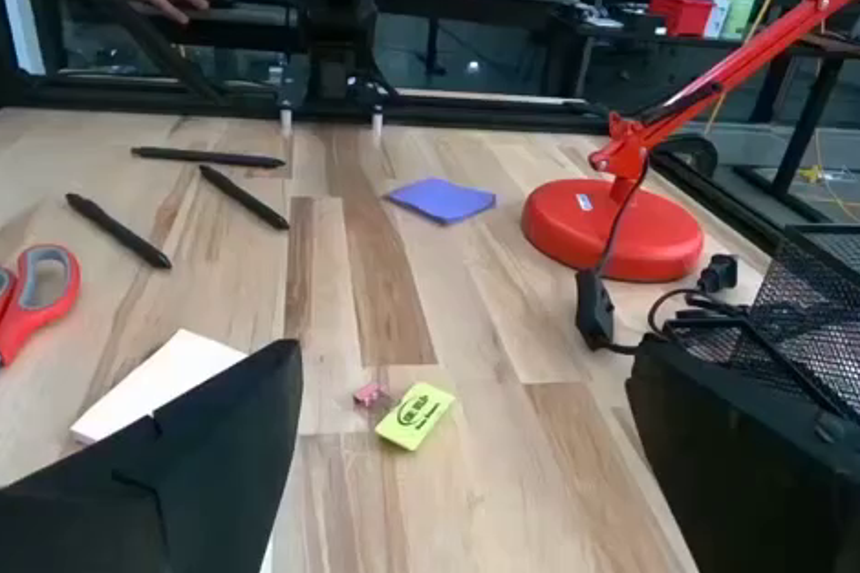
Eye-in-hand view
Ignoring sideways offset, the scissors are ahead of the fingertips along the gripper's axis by 20 cm.
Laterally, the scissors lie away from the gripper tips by 24 cm left.
